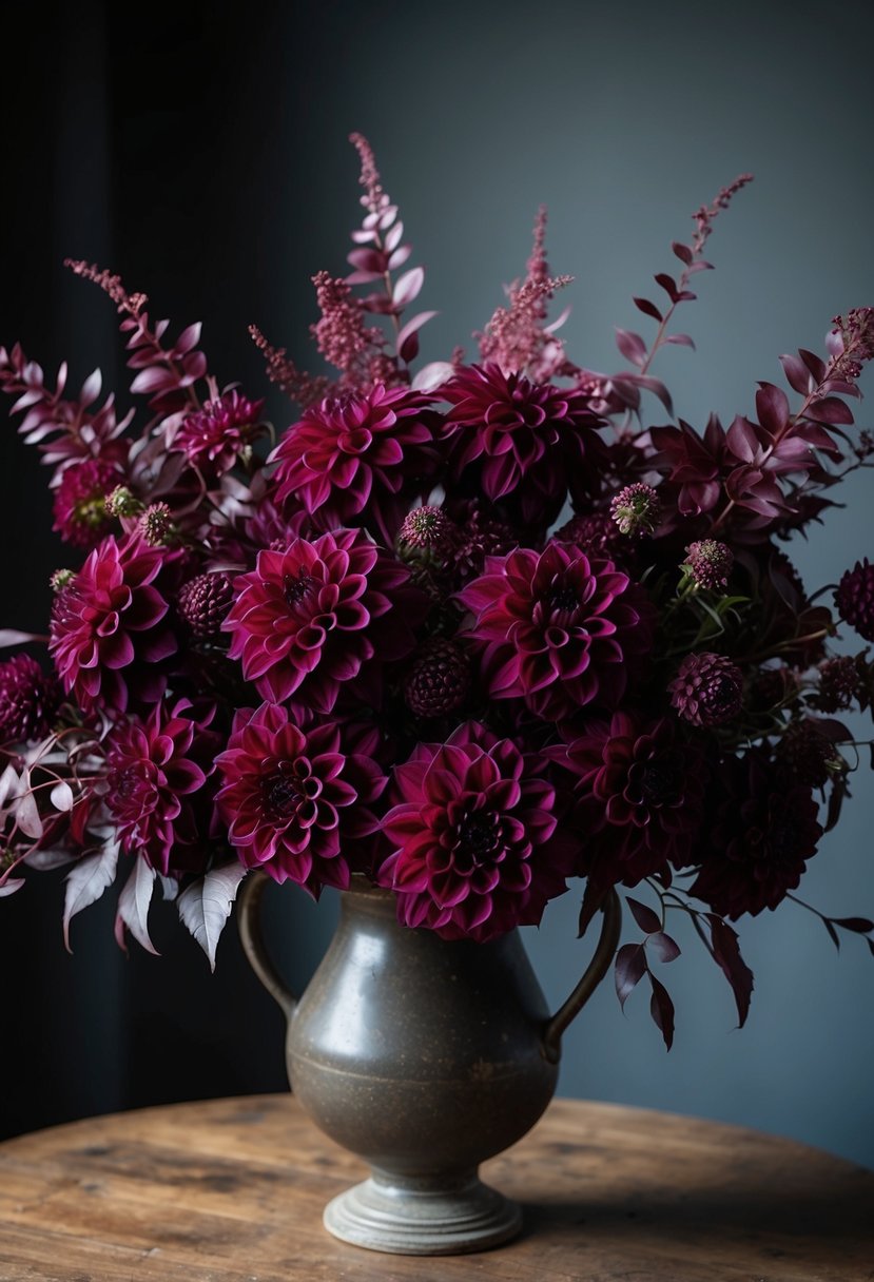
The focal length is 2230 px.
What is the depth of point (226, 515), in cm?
146.0
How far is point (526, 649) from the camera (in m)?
1.299
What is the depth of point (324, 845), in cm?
131.6
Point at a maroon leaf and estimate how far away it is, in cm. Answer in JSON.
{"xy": [731, 965], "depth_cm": 136.4}
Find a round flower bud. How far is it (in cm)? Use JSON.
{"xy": [438, 680], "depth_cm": 132.6}
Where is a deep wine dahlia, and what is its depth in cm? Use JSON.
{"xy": [473, 837], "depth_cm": 129.6}
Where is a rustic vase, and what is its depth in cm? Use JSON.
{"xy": [421, 1066], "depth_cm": 141.9}
